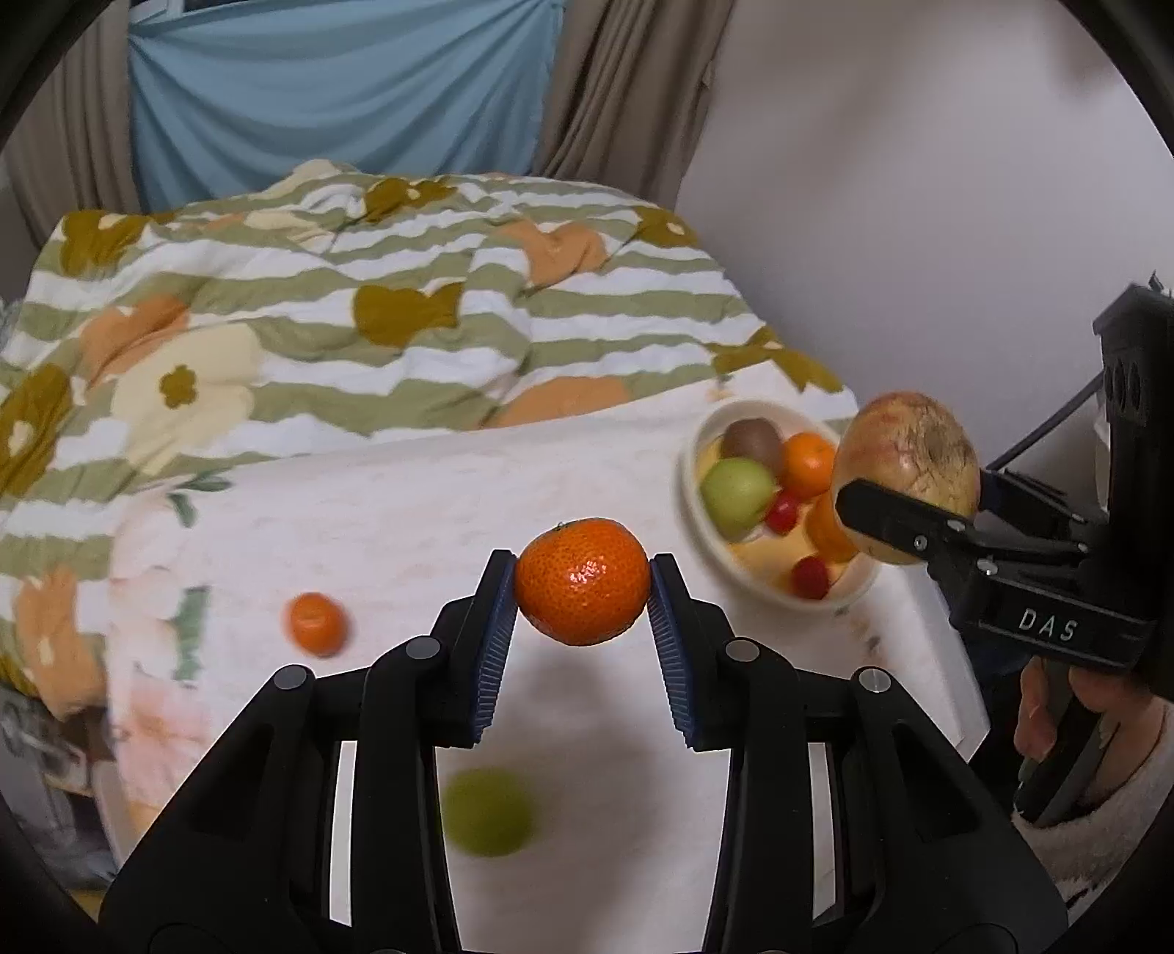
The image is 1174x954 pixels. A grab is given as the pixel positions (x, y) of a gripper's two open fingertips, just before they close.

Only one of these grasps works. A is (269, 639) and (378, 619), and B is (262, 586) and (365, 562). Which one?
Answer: A

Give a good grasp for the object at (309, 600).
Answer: [[296, 665], [347, 591]]

